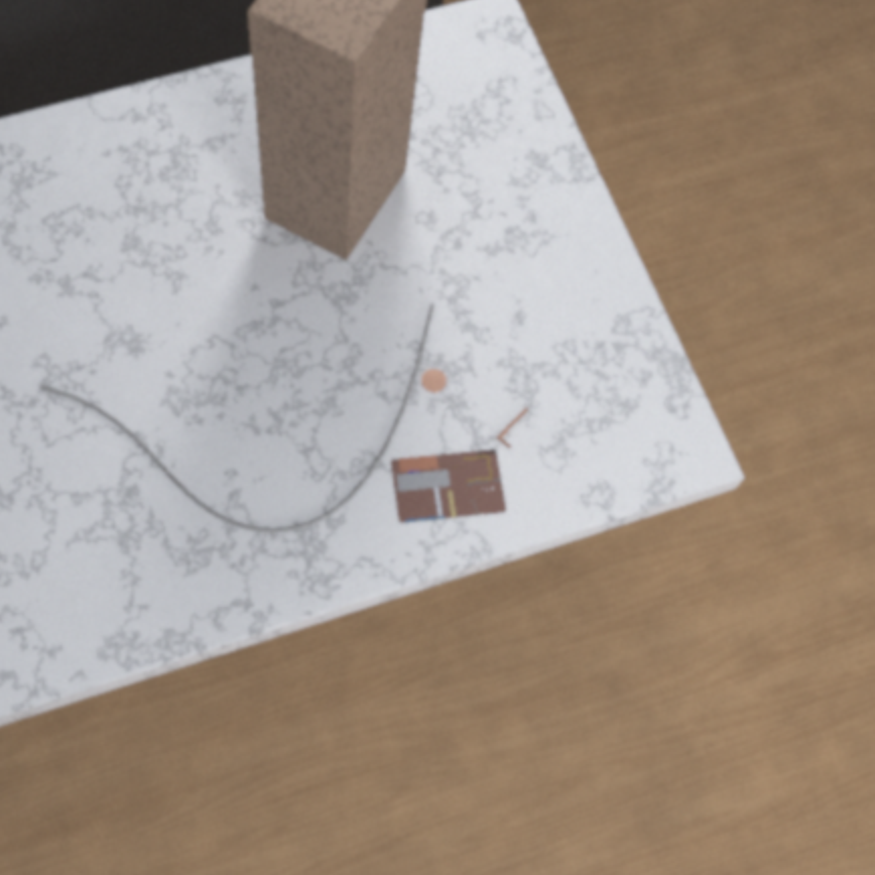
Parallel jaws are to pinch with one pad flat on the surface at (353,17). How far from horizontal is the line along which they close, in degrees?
90 deg
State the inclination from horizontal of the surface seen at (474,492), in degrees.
0 deg
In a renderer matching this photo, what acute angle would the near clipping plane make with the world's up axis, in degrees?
68 deg
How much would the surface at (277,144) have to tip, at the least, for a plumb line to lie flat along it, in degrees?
0 deg
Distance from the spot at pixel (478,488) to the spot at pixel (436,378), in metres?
0.10 meters
